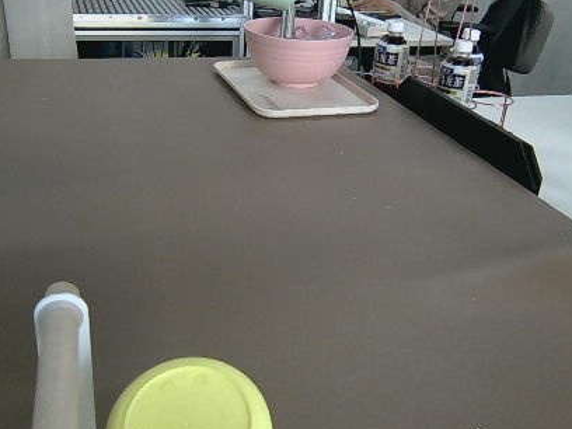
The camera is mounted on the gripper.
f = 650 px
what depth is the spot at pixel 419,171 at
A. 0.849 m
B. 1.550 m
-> A. 0.849 m
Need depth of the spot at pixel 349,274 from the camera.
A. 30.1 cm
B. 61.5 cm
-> B. 61.5 cm
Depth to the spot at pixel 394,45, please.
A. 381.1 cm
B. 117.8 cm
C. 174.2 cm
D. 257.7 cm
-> B. 117.8 cm
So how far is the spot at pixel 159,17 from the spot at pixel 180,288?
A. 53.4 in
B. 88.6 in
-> A. 53.4 in
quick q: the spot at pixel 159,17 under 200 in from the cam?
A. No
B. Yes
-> B. Yes
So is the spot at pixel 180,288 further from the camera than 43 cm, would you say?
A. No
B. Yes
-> B. Yes
